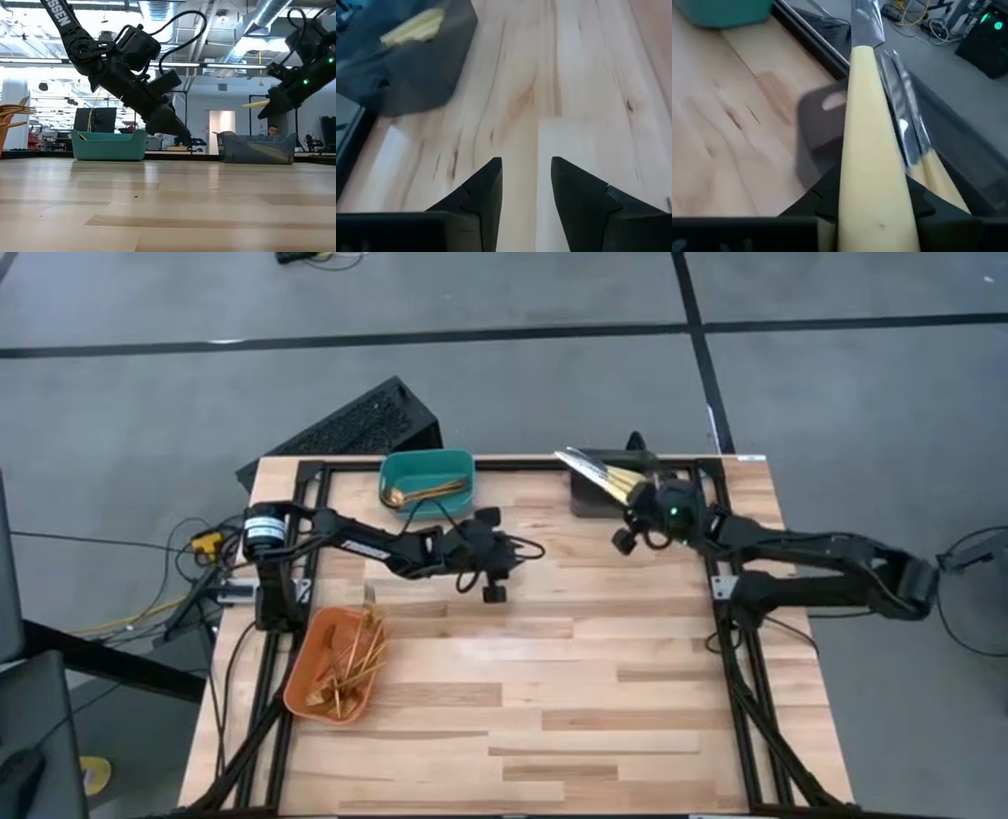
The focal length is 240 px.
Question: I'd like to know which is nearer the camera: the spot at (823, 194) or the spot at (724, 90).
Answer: spot at (823, 194)

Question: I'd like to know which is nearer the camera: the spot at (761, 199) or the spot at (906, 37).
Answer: spot at (761, 199)

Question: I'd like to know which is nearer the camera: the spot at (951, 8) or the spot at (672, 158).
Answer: spot at (672, 158)

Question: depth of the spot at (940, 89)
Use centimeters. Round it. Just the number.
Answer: 194

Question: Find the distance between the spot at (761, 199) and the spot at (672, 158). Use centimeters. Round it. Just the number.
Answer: 9

